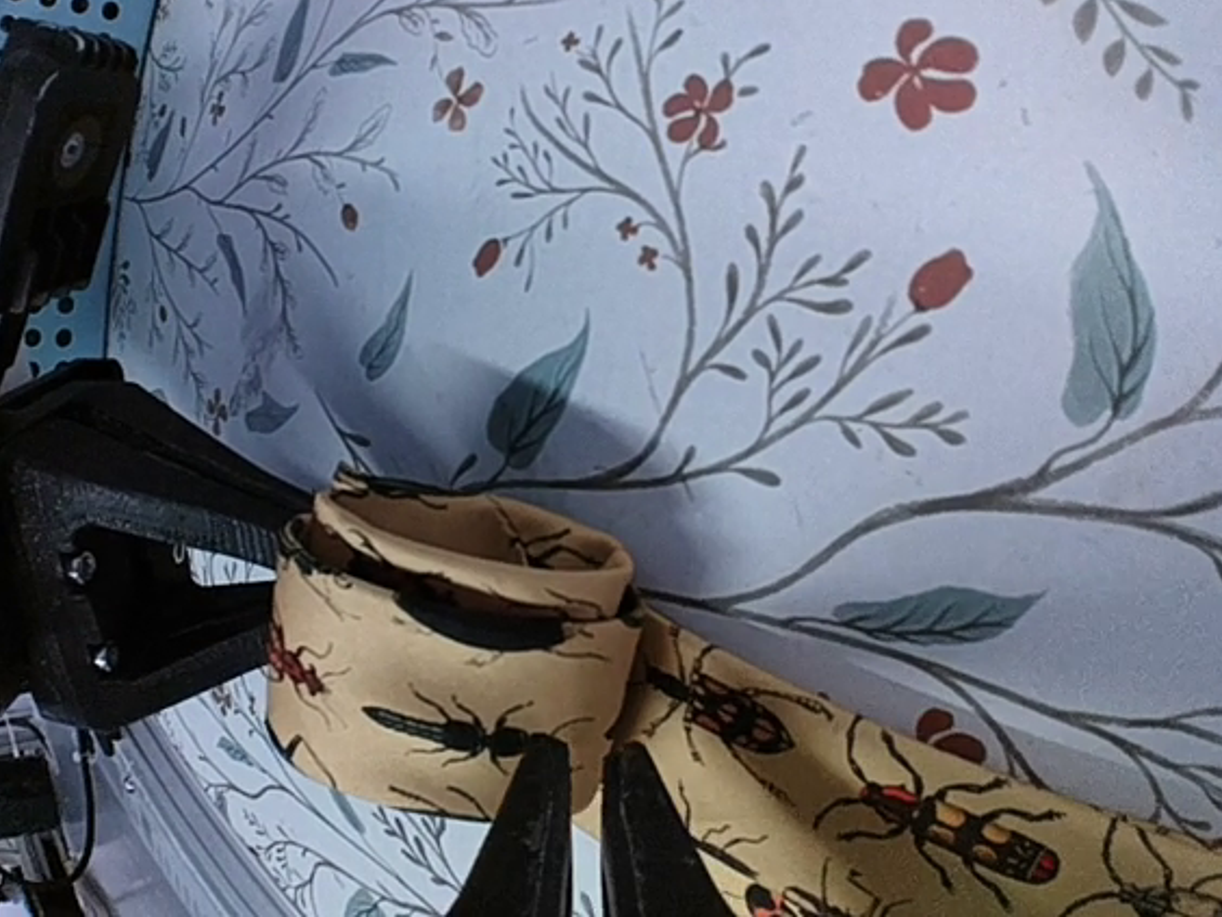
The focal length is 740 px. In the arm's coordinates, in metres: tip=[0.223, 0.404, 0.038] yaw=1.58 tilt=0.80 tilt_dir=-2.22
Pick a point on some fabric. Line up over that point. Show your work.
Fabric: at (449, 629)
Going straight down, the gripper lands at: (670, 718)
Offset right in the image ≈ -0.015 m
Offset up in the image ≈ 0.021 m
Image right, in the arm's axes = (cos(yaw), sin(yaw)) = (cos(1.58), sin(1.58)) = (-0.009, 1.000)
Image up, in the arm's axes = (-sin(yaw), cos(yaw)) = (-1.000, -0.009)
Move = offset right * image right + offset up * image up = -0.015 * (-0.009, 1.000) + 0.021 * (-1.000, -0.009) = (-0.021, -0.015) m
New position = tip + move = (0.223, 0.404) + (-0.021, -0.015) = (0.202, 0.389) m
Distance to move = sqrt((-0.021)^2 + (-0.015)^2) = 0.026 m
Lined up before the move (within 0.02 m)? 0.026 >= 0.02, so no
